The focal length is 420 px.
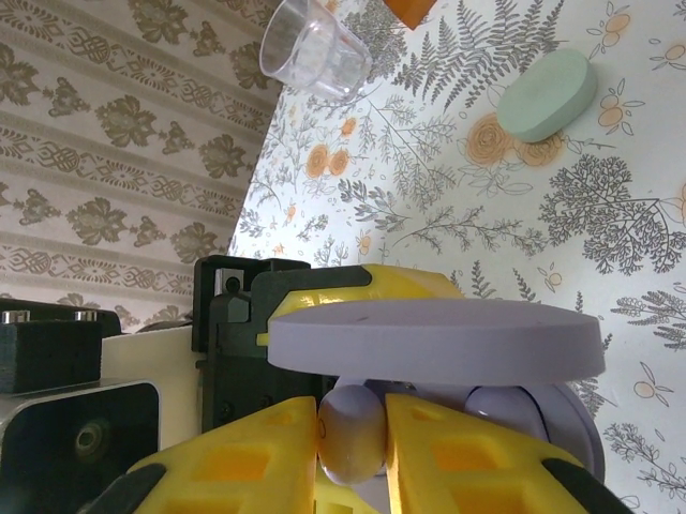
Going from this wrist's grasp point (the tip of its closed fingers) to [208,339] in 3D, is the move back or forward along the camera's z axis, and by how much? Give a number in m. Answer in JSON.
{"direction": "forward", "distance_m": 0.050}

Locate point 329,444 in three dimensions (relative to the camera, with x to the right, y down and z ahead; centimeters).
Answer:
(-0.3, 3.8, 8.5)

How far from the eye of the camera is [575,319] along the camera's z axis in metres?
0.063

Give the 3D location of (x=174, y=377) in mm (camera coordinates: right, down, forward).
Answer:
(-57, 40, 137)

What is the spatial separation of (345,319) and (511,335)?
26 mm

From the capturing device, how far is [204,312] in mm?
144

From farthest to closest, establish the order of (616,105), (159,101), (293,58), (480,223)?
(159,101)
(293,58)
(480,223)
(616,105)

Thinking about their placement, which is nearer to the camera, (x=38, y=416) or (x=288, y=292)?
(x=38, y=416)

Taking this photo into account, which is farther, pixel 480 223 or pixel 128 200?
pixel 128 200

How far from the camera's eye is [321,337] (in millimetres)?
67

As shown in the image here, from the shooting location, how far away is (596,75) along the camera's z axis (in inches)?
10.20

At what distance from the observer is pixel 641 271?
22.3 centimetres

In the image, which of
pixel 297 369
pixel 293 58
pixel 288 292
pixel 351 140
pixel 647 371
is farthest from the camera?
pixel 351 140

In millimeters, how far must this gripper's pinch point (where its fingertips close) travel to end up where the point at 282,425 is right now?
22

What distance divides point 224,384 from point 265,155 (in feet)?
1.573

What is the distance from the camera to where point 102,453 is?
98mm

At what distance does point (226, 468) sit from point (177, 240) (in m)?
0.617

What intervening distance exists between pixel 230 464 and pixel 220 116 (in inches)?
24.41

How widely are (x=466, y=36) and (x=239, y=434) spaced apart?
14.35 inches

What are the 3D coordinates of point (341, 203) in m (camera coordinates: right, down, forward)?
(-0.005, -0.054, 0.427)

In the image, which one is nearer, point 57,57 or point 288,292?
point 288,292

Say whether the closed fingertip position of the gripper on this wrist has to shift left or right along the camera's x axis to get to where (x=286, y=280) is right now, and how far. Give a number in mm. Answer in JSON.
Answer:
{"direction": "left", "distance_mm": 18}

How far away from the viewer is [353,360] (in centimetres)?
6.3

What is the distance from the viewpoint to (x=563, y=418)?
0.255 ft

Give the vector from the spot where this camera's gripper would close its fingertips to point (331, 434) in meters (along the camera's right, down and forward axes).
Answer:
(-0.004, 0.001, -0.008)

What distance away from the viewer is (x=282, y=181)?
524 mm
